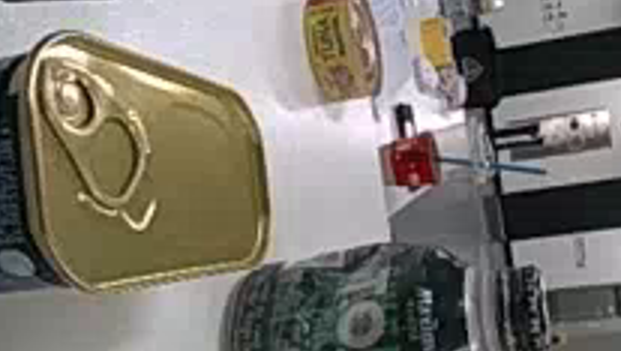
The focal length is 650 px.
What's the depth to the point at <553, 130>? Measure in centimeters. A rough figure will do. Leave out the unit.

887

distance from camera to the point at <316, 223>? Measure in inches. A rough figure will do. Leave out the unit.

16

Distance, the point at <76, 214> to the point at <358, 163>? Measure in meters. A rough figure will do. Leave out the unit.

0.38

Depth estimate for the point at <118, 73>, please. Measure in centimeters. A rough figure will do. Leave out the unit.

16

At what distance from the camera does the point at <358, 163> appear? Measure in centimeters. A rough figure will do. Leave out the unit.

51

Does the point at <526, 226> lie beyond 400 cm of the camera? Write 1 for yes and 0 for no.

1

